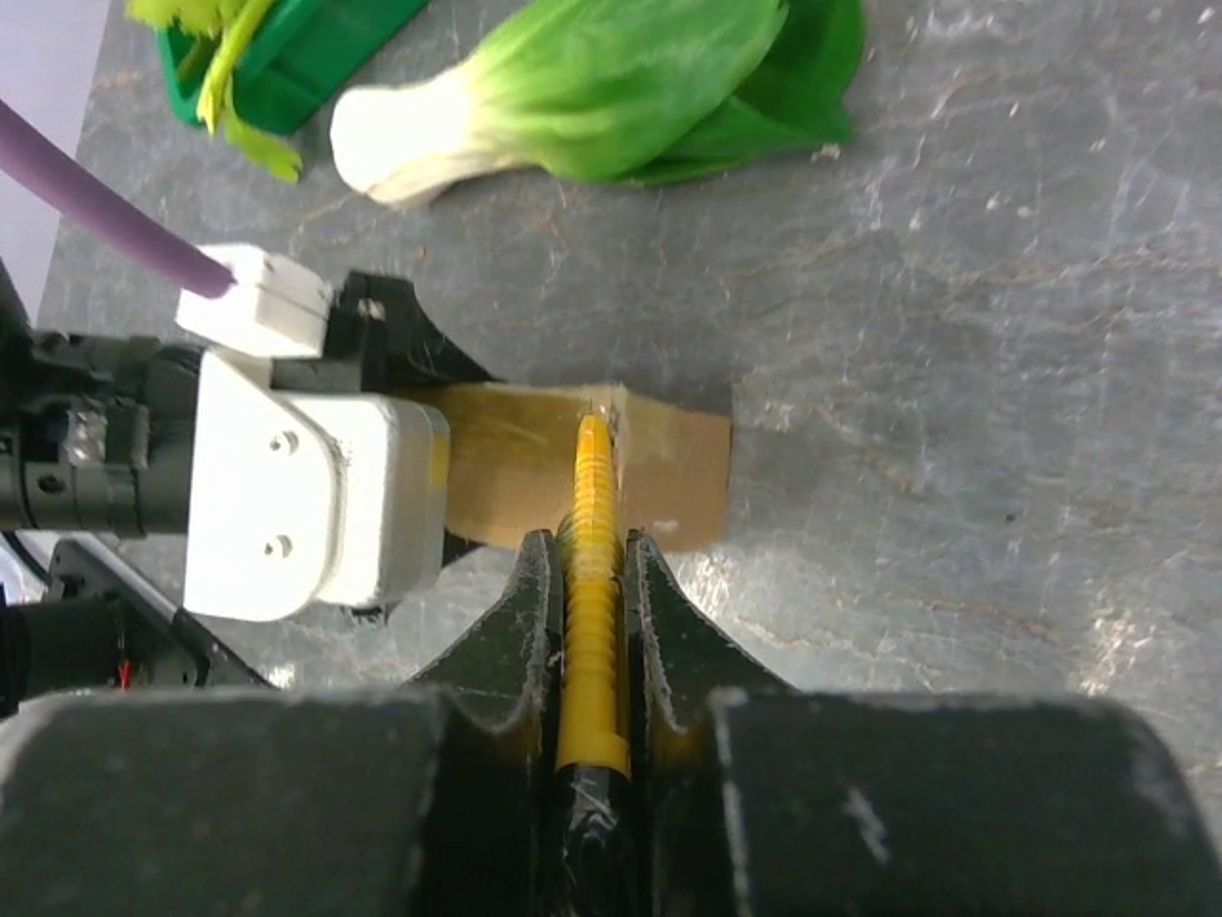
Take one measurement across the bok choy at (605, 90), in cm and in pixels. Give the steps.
True size: about 23.3 cm
Opposite edges: (335, 113), (856, 69)
Size in pixels = sqrt((856 - 335)^2 + (113 - 69)^2) = 523 px
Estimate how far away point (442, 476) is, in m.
0.17
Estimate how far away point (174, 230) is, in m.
0.51
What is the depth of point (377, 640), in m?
0.40
